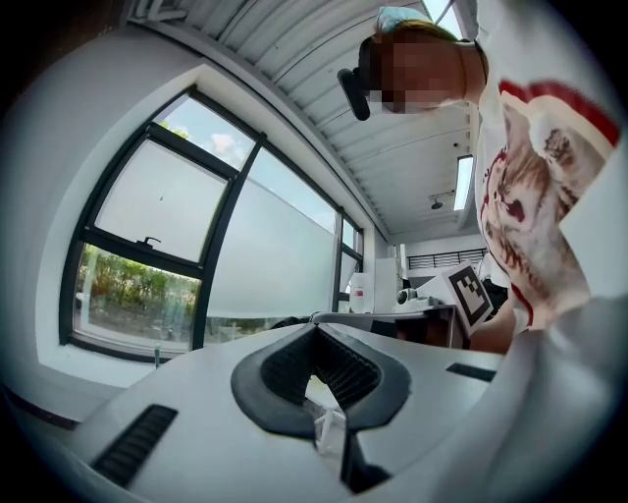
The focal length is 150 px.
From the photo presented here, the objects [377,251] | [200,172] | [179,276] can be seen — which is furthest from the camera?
[377,251]

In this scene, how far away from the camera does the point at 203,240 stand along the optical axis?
94.3 cm

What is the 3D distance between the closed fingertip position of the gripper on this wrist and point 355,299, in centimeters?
162.1

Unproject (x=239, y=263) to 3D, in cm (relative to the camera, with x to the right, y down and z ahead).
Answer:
(-62.0, 11.6, 116.7)

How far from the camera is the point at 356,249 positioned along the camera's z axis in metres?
3.045

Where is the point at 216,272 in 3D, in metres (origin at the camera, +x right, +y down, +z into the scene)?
(-0.739, 0.173, 1.002)

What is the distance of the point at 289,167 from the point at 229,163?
0.792 m

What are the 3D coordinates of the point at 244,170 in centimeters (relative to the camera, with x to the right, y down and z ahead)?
(-62.5, -72.3, 118.1)

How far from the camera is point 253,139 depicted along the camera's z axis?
133.3 cm

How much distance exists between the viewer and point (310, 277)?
182.0 cm

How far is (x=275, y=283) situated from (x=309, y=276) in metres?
0.514

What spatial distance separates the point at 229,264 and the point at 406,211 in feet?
10.984

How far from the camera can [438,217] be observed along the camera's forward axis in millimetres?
2784

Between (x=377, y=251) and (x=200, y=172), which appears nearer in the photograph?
(x=200, y=172)

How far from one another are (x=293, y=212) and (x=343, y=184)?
0.980 metres

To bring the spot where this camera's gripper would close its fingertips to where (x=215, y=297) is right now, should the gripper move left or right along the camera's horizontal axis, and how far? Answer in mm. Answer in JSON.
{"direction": "left", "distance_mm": 748}

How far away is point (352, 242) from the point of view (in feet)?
9.771

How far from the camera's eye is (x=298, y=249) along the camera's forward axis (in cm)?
173.1

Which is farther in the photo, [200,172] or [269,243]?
[269,243]

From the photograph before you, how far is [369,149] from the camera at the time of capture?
1740mm

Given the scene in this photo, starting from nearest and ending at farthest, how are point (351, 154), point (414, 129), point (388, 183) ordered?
point (414, 129), point (351, 154), point (388, 183)

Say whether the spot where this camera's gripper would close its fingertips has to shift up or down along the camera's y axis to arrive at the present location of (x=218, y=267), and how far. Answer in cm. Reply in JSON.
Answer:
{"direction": "down", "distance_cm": 8.3}

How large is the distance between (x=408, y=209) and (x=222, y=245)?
3328 mm

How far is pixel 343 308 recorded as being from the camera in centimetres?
231.4

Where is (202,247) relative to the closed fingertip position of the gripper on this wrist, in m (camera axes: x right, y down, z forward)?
(-0.813, -0.074, 0.819)

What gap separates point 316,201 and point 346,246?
94.6cm

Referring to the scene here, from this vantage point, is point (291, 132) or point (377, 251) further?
point (377, 251)
